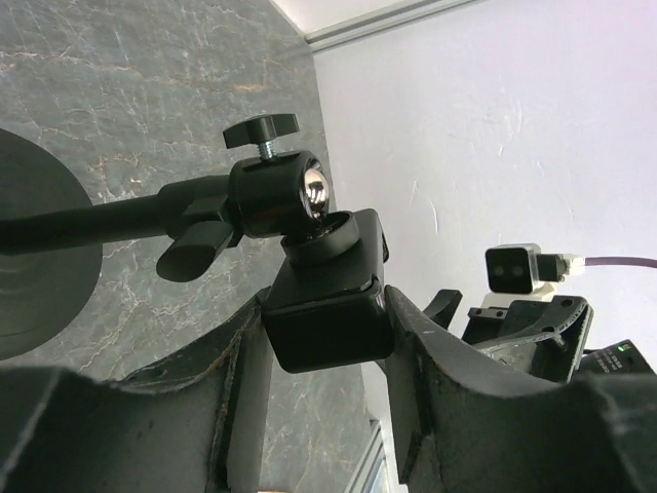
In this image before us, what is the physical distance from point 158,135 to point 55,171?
0.109 m

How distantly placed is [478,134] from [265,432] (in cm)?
56.8

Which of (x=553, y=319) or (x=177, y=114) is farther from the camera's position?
(x=177, y=114)

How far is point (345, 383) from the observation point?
63.3 cm

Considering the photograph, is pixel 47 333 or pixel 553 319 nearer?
pixel 47 333

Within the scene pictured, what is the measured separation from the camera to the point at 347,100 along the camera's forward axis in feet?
2.457

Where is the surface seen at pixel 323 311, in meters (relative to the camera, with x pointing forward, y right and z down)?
(0.110, -0.003, 0.017)

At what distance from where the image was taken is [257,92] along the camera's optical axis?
492 millimetres

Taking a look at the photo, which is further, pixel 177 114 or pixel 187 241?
pixel 177 114

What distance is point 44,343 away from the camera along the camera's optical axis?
0.699 feet

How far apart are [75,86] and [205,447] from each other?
10.64 inches

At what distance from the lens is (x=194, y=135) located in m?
0.362

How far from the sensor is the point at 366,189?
0.746m

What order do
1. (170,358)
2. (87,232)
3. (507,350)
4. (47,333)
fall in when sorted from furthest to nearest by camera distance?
(507,350)
(47,333)
(87,232)
(170,358)

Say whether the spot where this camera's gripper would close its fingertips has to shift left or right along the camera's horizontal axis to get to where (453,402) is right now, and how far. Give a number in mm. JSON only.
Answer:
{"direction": "right", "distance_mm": 21}

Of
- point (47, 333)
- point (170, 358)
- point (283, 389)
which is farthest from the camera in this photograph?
point (283, 389)

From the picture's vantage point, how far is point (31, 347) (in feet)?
0.638

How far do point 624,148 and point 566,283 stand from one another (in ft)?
0.747

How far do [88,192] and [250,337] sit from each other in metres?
0.208

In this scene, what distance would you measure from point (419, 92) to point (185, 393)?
2.407 feet

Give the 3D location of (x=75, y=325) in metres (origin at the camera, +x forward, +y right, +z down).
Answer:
(0.231, -0.150, 0.045)

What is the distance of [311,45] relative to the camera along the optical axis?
75.0 centimetres

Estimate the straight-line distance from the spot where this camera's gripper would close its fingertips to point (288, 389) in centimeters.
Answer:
34.7

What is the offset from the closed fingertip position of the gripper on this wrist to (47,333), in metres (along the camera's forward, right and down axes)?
(0.053, -0.144, 0.025)

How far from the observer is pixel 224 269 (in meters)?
0.376

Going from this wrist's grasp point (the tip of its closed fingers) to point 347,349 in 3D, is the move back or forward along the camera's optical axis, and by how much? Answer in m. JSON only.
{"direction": "back", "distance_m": 0.036}

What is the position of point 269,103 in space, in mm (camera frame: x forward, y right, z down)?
(520, -84, -187)
